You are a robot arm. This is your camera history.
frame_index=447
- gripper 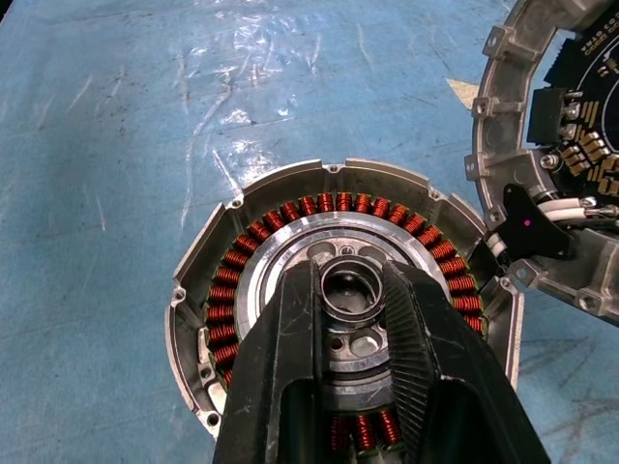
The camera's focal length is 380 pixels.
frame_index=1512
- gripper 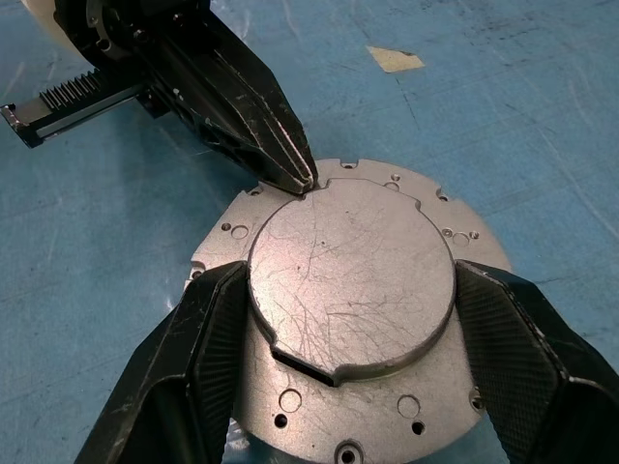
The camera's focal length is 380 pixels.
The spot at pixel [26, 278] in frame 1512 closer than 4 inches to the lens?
No
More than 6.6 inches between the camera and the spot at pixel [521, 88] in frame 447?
No
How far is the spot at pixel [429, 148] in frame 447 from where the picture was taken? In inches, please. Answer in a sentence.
Along the camera's viewing axis, the spot at pixel [429, 148] in frame 447 is 7 inches out.
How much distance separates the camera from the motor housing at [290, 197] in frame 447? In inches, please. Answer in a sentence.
Seen from the camera, the motor housing at [290, 197] in frame 447 lies at a depth of 5 inches.
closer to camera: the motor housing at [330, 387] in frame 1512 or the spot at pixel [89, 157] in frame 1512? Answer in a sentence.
Of the motor housing at [330, 387] in frame 1512 and the spot at pixel [89, 157] in frame 1512, the one in front from the camera's view is the motor housing at [330, 387] in frame 1512.
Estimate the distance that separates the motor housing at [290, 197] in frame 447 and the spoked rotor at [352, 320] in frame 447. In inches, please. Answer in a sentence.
The motor housing at [290, 197] in frame 447 and the spoked rotor at [352, 320] in frame 447 are 2 inches apart.
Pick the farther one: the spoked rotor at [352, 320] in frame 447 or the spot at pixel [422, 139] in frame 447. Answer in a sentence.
Between the spoked rotor at [352, 320] in frame 447 and the spot at pixel [422, 139] in frame 447, the object deeper in the scene is the spot at pixel [422, 139] in frame 447.
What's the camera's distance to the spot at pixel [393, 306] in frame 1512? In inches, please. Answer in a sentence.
By my estimate, the spot at pixel [393, 306] in frame 1512 is 4 inches from the camera.
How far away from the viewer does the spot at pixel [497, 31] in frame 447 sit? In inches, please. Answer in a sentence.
The range from the camera to the spot at pixel [497, 31] in frame 447 is 4 inches.
